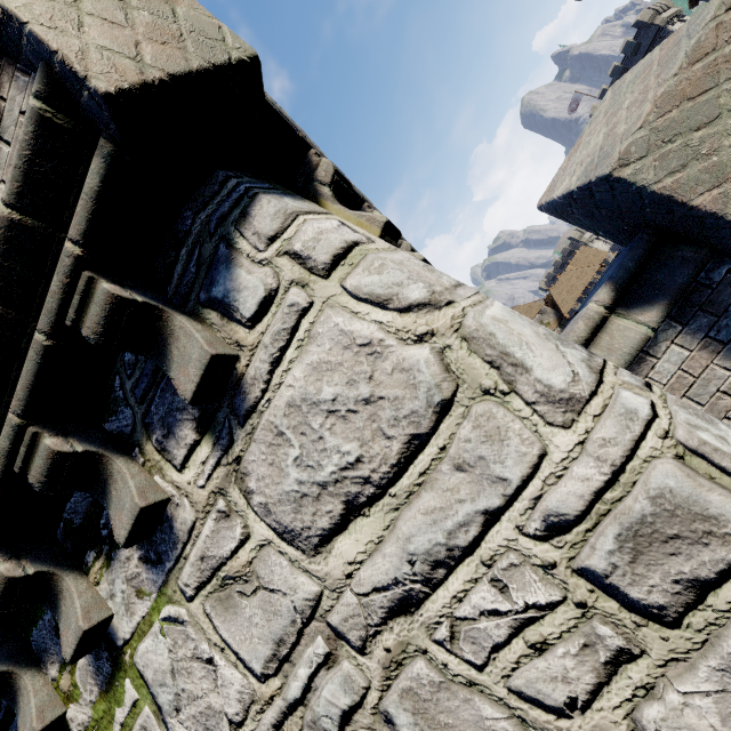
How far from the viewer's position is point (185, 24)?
6.26 feet

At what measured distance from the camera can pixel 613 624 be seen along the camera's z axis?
1.32 m

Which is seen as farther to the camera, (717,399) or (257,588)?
(717,399)

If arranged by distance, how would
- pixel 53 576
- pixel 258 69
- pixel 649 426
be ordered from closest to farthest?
pixel 649 426 → pixel 258 69 → pixel 53 576

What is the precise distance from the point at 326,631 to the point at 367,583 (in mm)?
362

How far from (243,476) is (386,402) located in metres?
0.92

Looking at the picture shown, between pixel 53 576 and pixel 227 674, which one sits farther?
pixel 53 576

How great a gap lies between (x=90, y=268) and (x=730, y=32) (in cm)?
429

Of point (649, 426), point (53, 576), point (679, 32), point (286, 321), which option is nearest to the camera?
point (649, 426)

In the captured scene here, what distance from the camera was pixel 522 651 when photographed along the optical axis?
1439mm

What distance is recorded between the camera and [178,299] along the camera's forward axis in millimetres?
2131

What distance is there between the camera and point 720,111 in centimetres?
248

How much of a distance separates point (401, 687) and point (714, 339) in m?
3.35

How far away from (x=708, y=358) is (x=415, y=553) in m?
2.99

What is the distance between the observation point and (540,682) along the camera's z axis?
55.7 inches

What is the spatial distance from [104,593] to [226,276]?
2.28 m

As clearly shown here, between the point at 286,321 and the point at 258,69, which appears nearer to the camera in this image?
the point at 286,321

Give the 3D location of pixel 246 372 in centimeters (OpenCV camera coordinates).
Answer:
(-64, 4, 195)

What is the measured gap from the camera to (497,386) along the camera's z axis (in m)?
1.49

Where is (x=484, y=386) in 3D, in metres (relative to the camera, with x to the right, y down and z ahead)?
(0.49, 0.09, 1.50)

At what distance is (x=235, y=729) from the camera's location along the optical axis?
2018 mm

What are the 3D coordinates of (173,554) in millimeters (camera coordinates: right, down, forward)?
(-1150, 1129, 2184)

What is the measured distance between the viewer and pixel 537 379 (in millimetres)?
1468
